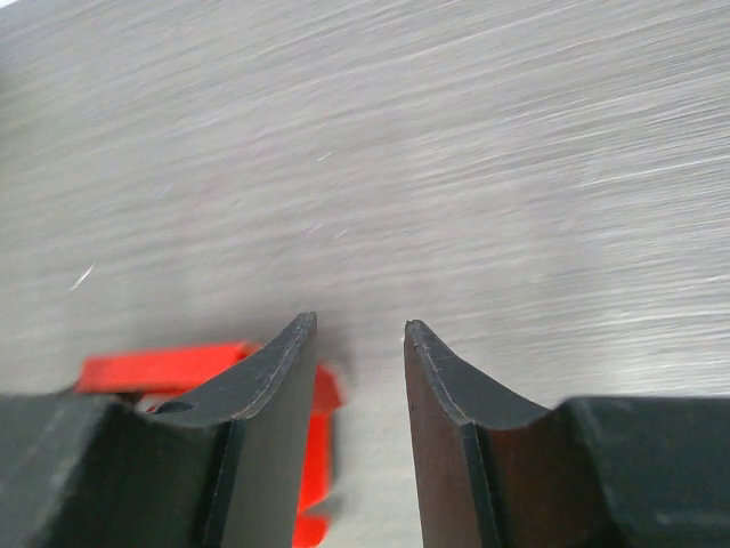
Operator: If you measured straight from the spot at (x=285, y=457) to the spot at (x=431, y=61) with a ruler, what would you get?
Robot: 315 millimeters.
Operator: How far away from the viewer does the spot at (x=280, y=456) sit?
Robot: 89 millimeters.
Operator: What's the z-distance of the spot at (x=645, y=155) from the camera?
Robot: 278 millimeters.
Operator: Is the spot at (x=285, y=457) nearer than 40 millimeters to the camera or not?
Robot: Nope.
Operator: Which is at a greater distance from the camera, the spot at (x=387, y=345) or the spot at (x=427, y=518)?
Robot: The spot at (x=387, y=345).
